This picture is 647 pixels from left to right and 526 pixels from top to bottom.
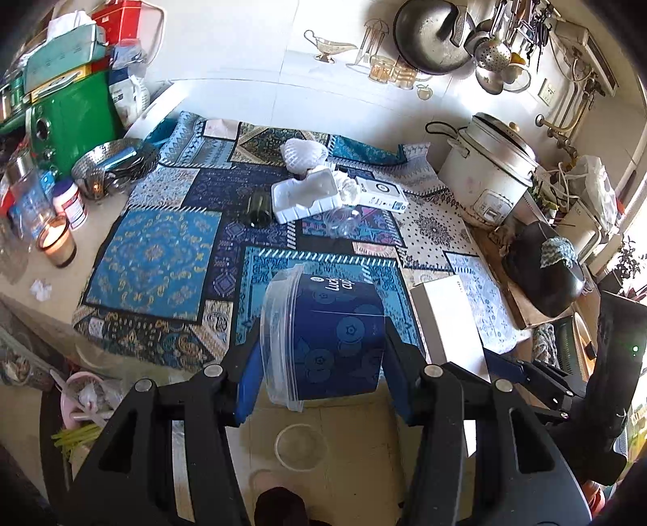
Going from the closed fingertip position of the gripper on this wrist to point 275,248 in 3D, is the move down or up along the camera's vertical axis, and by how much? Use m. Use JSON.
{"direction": "up", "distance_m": 0.054}

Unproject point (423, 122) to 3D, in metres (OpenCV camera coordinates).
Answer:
(0.281, -0.395, 0.593)

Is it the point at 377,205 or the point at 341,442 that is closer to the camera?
the point at 377,205

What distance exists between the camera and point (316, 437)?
697 mm

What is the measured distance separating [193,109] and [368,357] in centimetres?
69.2

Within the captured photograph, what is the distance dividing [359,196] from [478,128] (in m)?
0.376

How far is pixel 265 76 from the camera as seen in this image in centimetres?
47.2

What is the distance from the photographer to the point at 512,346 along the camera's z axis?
0.375 m

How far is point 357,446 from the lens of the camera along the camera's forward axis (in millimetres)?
782

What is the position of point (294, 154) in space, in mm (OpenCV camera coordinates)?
(-63, -221, 485)

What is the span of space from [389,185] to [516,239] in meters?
0.377

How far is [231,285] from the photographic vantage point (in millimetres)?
314

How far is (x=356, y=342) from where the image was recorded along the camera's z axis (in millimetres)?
100

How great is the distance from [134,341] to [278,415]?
0.774m

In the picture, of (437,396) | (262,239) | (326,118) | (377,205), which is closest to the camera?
(437,396)

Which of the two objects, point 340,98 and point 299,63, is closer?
point 299,63

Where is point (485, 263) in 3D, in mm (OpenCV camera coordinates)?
(381, 6, 505)

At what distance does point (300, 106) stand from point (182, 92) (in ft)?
0.981

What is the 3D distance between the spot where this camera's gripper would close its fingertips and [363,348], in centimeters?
3.5

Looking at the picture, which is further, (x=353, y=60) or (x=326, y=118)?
(x=326, y=118)

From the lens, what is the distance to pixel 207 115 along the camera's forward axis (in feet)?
1.705

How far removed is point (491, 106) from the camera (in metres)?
0.528

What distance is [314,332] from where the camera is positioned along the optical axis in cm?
9.7

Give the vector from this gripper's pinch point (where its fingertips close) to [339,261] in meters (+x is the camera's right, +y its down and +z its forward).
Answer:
(0.024, -0.034, 0.259)

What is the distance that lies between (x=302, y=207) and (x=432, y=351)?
29.5cm

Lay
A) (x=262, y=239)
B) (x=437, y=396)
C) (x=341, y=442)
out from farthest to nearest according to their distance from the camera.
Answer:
(x=341, y=442)
(x=262, y=239)
(x=437, y=396)

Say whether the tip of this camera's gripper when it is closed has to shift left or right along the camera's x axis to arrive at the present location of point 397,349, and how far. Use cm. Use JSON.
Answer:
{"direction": "right", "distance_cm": 2.8}
